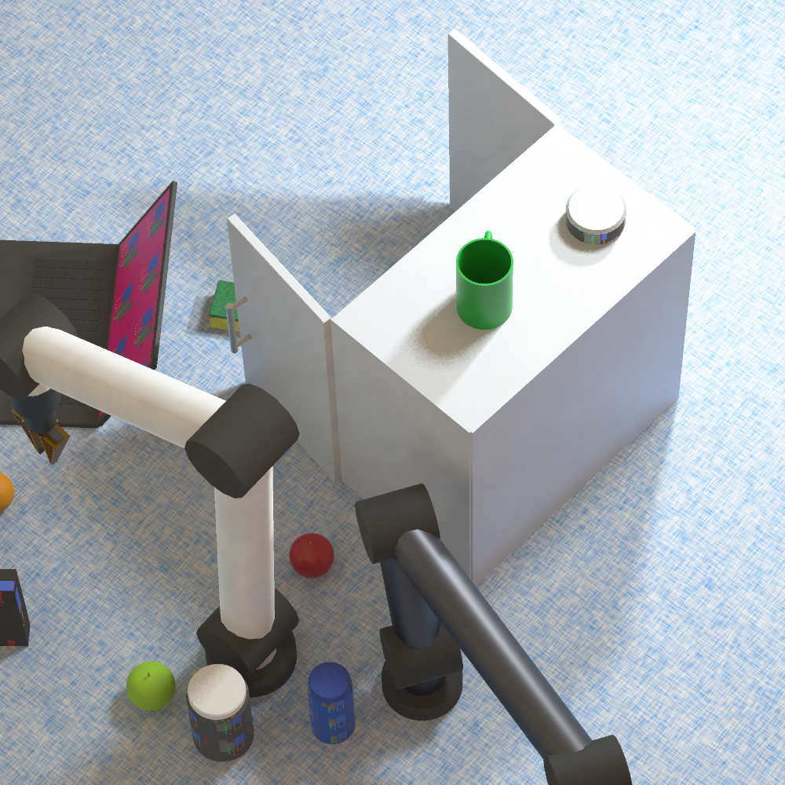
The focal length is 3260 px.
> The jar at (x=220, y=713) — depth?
The depth is 4.53 m.
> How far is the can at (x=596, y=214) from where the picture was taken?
Estimated at 4.55 m.
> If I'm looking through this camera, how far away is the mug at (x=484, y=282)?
4.53 m, roughly.
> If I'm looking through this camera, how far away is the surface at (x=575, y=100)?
Approximately 5.25 m.
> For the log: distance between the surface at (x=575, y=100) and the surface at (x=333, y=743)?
roughly 1.20 m
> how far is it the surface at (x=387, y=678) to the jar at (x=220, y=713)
My estimate is 0.28 m.
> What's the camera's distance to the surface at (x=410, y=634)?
Maybe 4.56 m.
